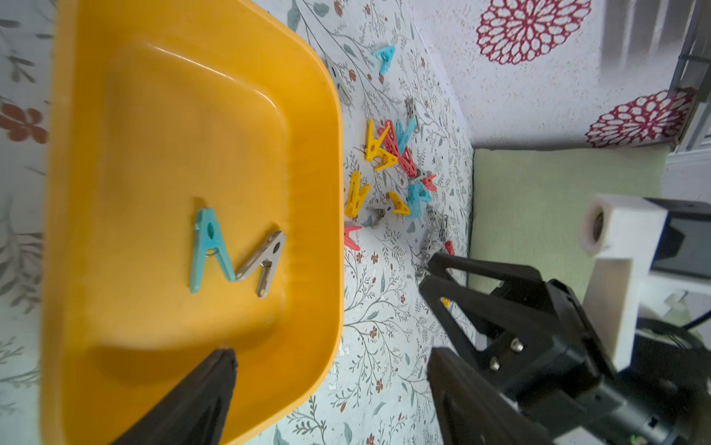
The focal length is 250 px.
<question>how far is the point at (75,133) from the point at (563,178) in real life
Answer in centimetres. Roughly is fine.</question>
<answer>Estimated: 83 cm.</answer>
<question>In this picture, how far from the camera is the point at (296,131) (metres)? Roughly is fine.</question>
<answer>About 0.24 m.</answer>
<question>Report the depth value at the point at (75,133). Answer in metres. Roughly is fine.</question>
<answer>I'd estimate 0.10 m.</answer>
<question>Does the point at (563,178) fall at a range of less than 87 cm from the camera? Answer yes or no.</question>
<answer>Yes</answer>
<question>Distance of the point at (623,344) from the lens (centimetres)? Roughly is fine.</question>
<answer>14 cm.</answer>
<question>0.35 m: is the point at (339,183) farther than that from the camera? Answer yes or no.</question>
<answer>No</answer>
